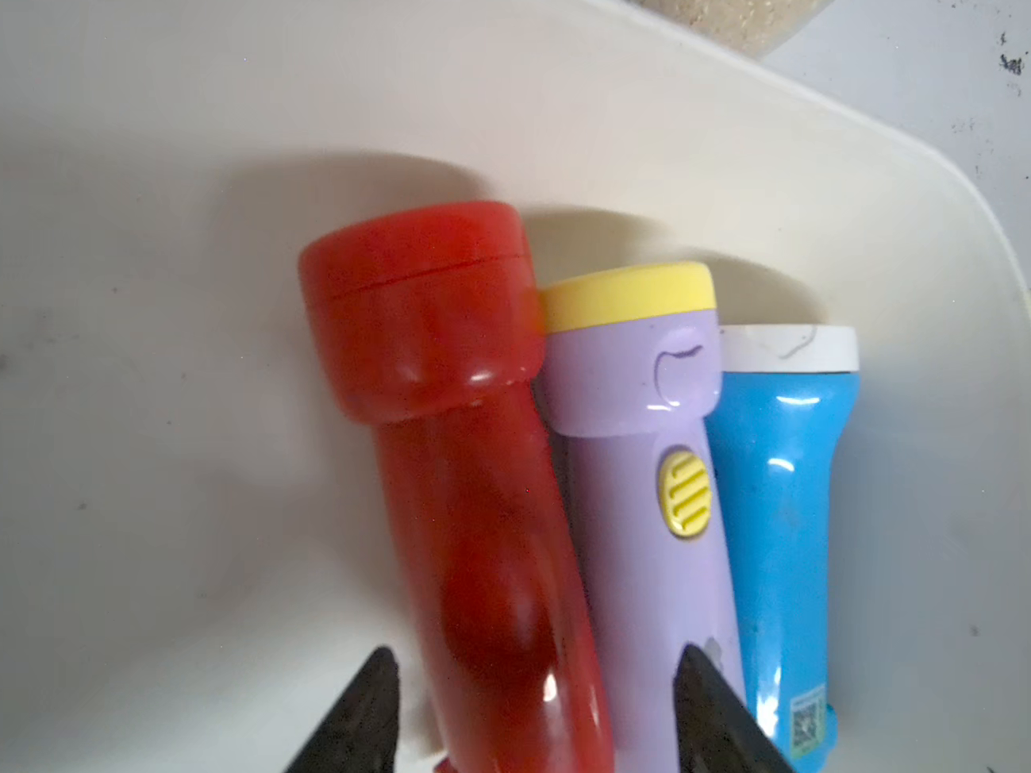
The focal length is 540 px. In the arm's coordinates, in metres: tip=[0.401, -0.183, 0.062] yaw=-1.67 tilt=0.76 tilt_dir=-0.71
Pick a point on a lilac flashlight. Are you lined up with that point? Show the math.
Lilac flashlight: at (632, 477)
Spot straight below the gripper: (515, 653)
Gap right in the image: about 0.027 m
Gap up in the image: about 0.031 m
Image right, in the arm's axes = (cos(yaw), sin(yaw)) = (cos(-1.67), sin(-1.67)) = (-0.099, -0.995)
Image up, in the arm's axes = (-sin(yaw), cos(yaw)) = (0.995, -0.099)
Move = gap right * image right + gap up * image up = 0.027 * (-0.099, -0.995) + 0.031 * (0.995, -0.099) = (0.028, -0.030) m
Target = tip + move = (0.401, -0.183) + (0.028, -0.030) = (0.429, -0.213) m
Distance to move = sqrt(0.028^2 + (-0.030)^2) = 0.041 m
Lined up (within 0.02 m)? 0.041 >= 0.02, so no
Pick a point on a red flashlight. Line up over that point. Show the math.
Red flashlight: at (435, 363)
Spot straight below the gripper: (515, 653)
Gap right in the image: about -0.019 m
Gap up in the image: about 0.050 m
Image right, in the arm's axes = (cos(yaw), sin(yaw)) = (cos(-1.67), sin(-1.67)) = (-0.099, -0.995)
Image up, in the arm's axes = (-sin(yaw), cos(yaw)) = (0.995, -0.099)
Move = gap right * image right + gap up * image up = -0.019 * (-0.099, -0.995) + 0.050 * (0.995, -0.099) = (0.052, 0.014) m
Target = tip + move = (0.401, -0.183) + (0.052, 0.014) = (0.453, -0.169) m
Distance to move = sqrt(0.052^2 + 0.014^2) = 0.054 m
Lined up before the move (within 0.02 m)? 0.054 >= 0.02, so no
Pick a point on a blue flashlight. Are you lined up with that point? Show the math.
Blue flashlight: at (782, 477)
Spot straight below the gripper: (515, 653)
Gap right in the image: about 0.075 m
Gap up in the image: about 0.029 m
Image right, in the arm's axes = (cos(yaw), sin(yaw)) = (cos(-1.67), sin(-1.67)) = (-0.099, -0.995)
Image up, in the arm's axes = (-sin(yaw), cos(yaw)) = (0.995, -0.099)
Move = gap right * image right + gap up * image up = 0.075 * (-0.099, -0.995) + 0.029 * (0.995, -0.099) = (0.021, -0.077) m
Target = tip + move = (0.401, -0.183) + (0.021, -0.077) = (0.422, -0.260) m
Distance to move = sqrt(0.021^2 + (-0.077)^2) = 0.080 m
Lined up (within 0.02 m)? 0.080 >= 0.02, so no
